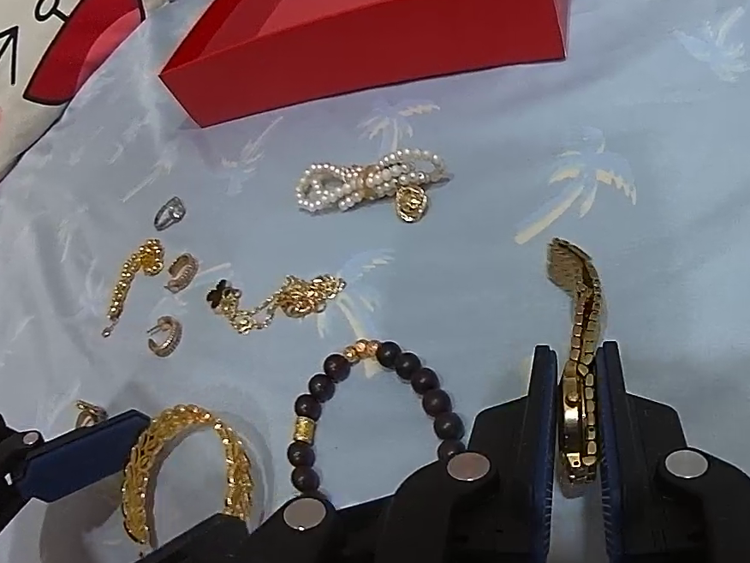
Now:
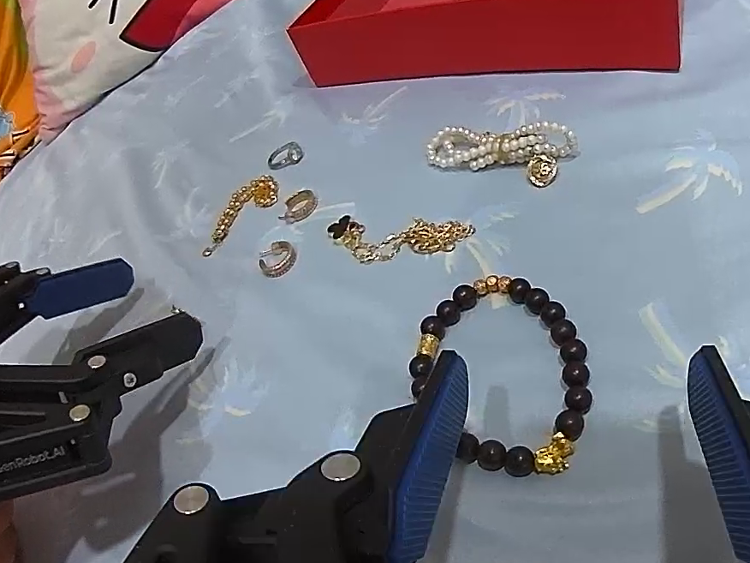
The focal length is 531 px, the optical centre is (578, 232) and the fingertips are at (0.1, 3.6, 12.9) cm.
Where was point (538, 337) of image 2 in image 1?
[412, 409]
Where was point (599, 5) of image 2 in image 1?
out of view
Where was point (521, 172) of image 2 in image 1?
[391, 207]
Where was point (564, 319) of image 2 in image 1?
[437, 388]
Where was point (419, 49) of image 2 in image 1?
[294, 73]
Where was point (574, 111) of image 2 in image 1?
[449, 124]
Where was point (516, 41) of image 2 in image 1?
[383, 51]
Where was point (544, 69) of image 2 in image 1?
[420, 77]
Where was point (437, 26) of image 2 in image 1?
[310, 45]
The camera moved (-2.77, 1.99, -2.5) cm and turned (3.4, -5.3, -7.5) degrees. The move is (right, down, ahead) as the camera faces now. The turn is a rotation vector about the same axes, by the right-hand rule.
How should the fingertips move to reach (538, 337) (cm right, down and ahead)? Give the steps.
In image 1: (412, 409)
Lens distortion: too large to triangulate
Depth by eye: about 16.7 cm
Right of the camera = (x - centre x) * depth / focal length = (538 - 578) * 16.7 / 531 = -1.3 cm
Down from the camera = (y - centre y) * depth / focal length = (337 - 232) * 16.7 / 531 = 3.3 cm
Offset = (right, down, depth) - fingertips = (-1.3, 3.3, 16.7) - (0.1, 3.6, 12.9) = (-1.4, -0.3, 3.8) cm
Would the fingertips close on that exact spot? no
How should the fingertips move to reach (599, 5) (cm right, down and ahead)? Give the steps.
In image 1: out of view, so can't triangulate
Depth by eye: about 24.5 cm
Right of the camera: about 1.1 cm
Down from the camera: about -11.2 cm
Offset = (right, down, depth) - fingertips = (1.1, -11.2, 24.5) - (0.1, 3.6, 12.9) = (1.0, -14.8, 11.6) cm
Would the fingertips close on that exact spot? no
